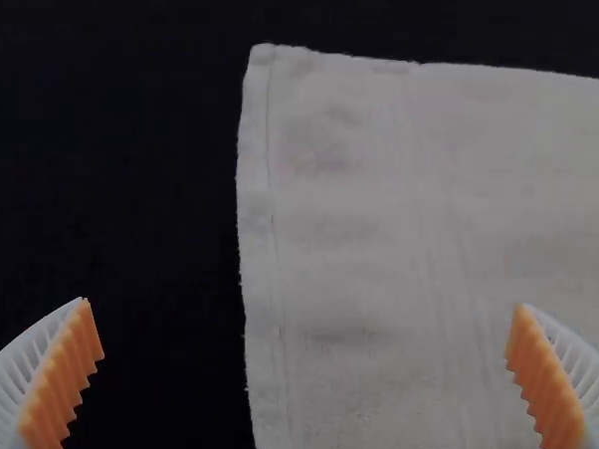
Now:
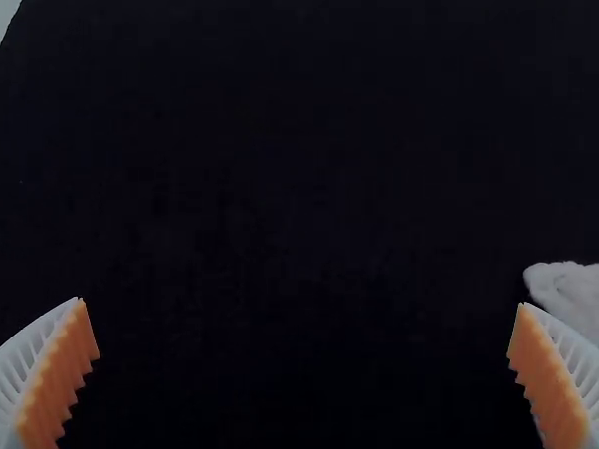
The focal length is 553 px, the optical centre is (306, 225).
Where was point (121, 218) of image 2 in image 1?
[43, 158]
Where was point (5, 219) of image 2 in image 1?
out of view
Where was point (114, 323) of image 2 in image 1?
[21, 254]
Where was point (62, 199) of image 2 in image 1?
out of view
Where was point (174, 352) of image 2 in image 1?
[64, 285]
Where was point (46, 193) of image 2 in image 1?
out of view
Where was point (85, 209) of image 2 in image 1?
[15, 149]
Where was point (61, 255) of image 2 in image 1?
out of view
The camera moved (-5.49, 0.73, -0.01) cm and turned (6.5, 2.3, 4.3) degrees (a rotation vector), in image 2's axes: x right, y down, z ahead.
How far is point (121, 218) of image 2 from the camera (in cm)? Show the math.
Same point in image 1: (43, 158)
Lens distortion: too large to triangulate
Estimated depth ≈ 22.9 cm
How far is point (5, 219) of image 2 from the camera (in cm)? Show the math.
Same point in image 1: out of view, so can't triangulate
Estimated depth ≈ 22.1 cm
